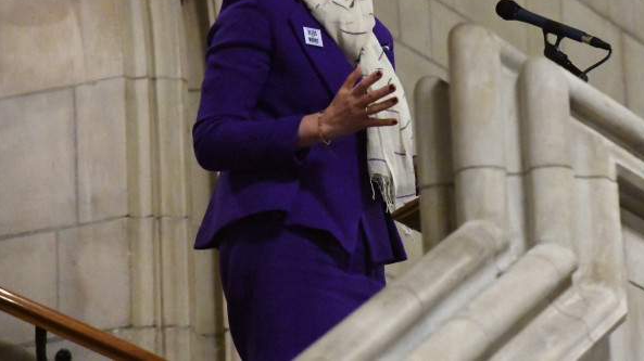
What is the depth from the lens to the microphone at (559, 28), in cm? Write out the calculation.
Edges: (495, 7), (609, 44)
True span across the line of sight ≈ 29.9 cm
Span in pixels = sqrt((609 - 495)^2 + (44 - 7)^2) = 120 px
Focal length ≈ 3180 px
Distance from the camera = focal length * true span / span in pixels = 3180 * 29.9 / 120 = 792.4 cm
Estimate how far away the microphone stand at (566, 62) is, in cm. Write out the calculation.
Edges: (543, 31), (600, 66)
True span across the line of sight ≈ 16.6 cm
Span in pixels = sqrt((600 - 543)^2 + (66 - 31)^2) = 67 px
Distance from the camera = focal length * true span / span in pixels = 3180 * 16.6 / 67 = 787.9 cm
